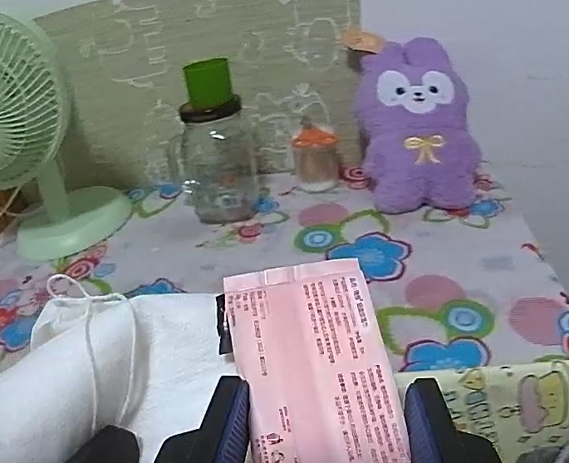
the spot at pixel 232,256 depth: 54.2 cm
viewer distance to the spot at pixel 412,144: 55.1 cm
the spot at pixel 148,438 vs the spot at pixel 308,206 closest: The spot at pixel 148,438
